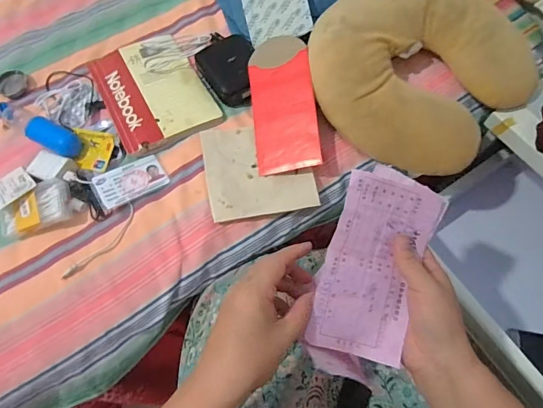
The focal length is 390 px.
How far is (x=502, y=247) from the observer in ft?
2.121

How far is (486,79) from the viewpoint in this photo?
0.515 meters

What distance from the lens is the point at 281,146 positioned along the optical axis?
1.681 feet

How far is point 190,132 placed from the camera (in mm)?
526

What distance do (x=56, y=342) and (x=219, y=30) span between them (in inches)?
19.68

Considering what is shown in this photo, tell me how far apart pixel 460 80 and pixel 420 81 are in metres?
0.051

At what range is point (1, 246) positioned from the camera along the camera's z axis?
0.480 meters

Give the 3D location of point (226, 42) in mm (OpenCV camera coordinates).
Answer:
(-64, -230, 549)

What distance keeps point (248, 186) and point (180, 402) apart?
27.0 cm

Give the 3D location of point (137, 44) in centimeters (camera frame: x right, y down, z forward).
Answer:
(-21.0, -25.0, 59.8)

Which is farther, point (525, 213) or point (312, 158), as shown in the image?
point (525, 213)

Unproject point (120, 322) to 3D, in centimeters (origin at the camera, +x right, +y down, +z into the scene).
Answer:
(-18.2, 14.3, 46.8)

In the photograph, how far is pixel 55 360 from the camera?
1.488 feet

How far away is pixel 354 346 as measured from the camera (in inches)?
14.40

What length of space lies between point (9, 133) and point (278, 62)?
1.283 ft

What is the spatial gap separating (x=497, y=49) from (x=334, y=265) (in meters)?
0.379

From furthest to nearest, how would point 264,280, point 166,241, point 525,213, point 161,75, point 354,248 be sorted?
point 525,213 → point 161,75 → point 166,241 → point 354,248 → point 264,280

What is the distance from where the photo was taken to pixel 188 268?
0.481 meters

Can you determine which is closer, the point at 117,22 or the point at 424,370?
the point at 424,370

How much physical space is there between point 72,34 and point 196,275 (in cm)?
45.5

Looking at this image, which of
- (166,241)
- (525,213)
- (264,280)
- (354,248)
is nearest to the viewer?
(264,280)

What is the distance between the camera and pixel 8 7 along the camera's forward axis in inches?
25.40
